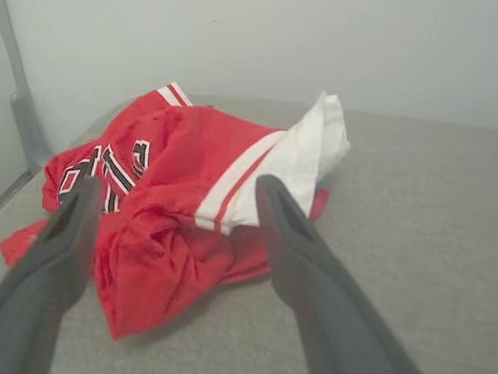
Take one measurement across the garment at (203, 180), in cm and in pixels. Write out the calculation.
True size ≈ 14.6 cm
Edges: (159, 89), (251, 277)
Size in the image = √((251 − 159)² + (277 − 89)²) = 209 px
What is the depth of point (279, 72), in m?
0.607
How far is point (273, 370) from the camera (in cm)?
19.7
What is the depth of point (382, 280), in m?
0.231
